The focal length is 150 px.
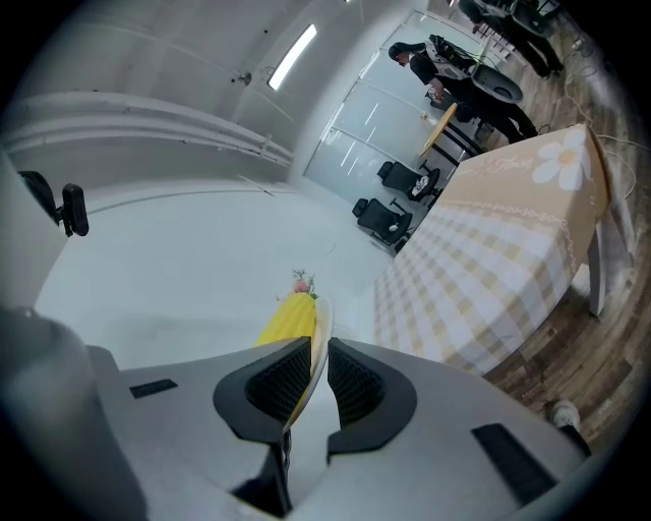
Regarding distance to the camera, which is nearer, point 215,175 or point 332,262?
point 332,262

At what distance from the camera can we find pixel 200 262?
54.5 centimetres

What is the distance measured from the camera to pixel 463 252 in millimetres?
310

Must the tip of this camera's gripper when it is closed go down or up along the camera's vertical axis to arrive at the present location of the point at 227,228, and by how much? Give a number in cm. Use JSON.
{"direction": "up", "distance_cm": 25.5}

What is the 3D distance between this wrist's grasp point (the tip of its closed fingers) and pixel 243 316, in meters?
0.47

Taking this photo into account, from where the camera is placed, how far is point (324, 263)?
3.432ft

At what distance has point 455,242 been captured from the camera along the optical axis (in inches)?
14.14

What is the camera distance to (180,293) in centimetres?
40.4

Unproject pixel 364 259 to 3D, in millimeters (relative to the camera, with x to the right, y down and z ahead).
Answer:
(409, -25, 1474)

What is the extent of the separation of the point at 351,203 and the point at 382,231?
2.718 ft

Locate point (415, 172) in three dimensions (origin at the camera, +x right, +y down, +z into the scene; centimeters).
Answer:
(150.4, -146.5, 206.6)

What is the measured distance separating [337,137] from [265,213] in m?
2.29

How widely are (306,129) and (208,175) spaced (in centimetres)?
218.8

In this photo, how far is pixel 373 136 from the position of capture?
2.17 meters

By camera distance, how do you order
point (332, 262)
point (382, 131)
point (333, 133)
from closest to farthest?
1. point (332, 262)
2. point (382, 131)
3. point (333, 133)

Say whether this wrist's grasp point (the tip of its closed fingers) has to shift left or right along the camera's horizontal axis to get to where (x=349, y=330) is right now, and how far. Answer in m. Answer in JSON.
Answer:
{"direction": "right", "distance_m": 0.105}

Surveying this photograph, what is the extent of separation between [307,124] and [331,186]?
1.36 meters

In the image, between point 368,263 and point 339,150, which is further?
point 339,150

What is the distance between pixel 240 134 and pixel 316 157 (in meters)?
1.53

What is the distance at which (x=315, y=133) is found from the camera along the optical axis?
2.42 m

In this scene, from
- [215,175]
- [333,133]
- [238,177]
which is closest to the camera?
[215,175]

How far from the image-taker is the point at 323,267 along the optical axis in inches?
38.95

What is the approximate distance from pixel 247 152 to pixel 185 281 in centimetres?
204.8

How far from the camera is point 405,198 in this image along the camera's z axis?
238.8 cm

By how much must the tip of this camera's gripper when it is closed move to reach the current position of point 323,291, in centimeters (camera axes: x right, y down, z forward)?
(1.2, 9.8, 68.4)

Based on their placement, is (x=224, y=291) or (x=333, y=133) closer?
(x=224, y=291)

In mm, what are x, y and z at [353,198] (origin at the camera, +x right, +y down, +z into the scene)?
(561, -1171, 2677)
